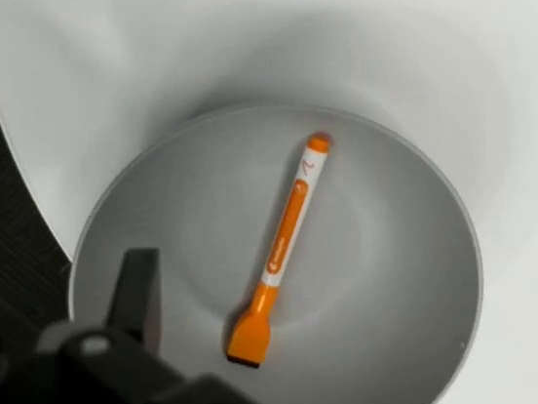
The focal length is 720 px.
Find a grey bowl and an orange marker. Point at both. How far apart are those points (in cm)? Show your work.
Grey bowl: pixel (377, 305), depth ≈ 35.0 cm
Orange marker: pixel (251, 335), depth ≈ 35.7 cm
Offset across the image ≈ 6.3 cm
Depth offset = 35.7 − 35.0 = 0.7 cm
Distance = √(offset across the image² + depth offset²) = √(6.3² + 0.7²) = 6.3 cm
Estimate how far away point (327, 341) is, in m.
0.360
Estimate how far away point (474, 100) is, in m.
0.339
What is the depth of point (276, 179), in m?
0.343
